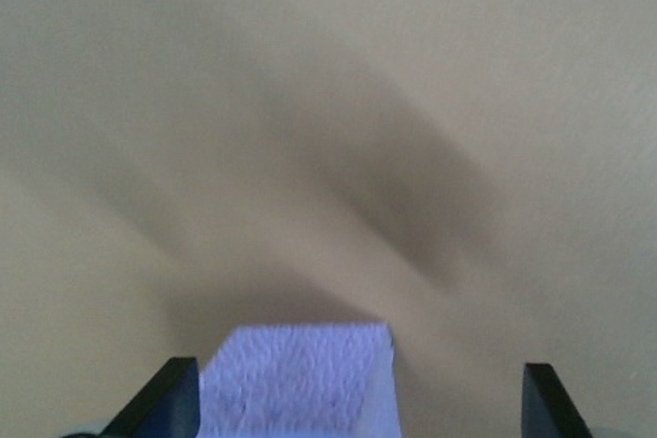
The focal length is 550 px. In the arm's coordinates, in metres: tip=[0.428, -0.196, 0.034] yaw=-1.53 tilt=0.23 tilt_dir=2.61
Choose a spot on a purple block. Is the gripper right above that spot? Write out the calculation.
Purple block: at (298, 437)
Where the gripper would land: (361, 389)
Gap right in the picture ≈ -0.013 m
Gap up in the picture ≈ 0.000 m
Picture right, in the arm's axes = (cos(yaw), sin(yaw)) = (cos(-1.53), sin(-1.53)) = (0.041, -0.999)
Picture up, in the arm's axes = (-sin(yaw), cos(yaw)) = (0.999, 0.041)
Move = gap right × picture right + gap up × picture up = -0.013 × (0.041, -0.999) + 0.000 × (0.999, 0.041) = (-0.001, 0.013) m
Goal = tip + move = (0.428, -0.196) + (-0.001, 0.013) = (0.427, -0.183) m
Distance to move = √((-0.001)² + 0.013²) = 0.013 m
Lined up (within 0.02 m)? 0.013 < 0.02, so yes
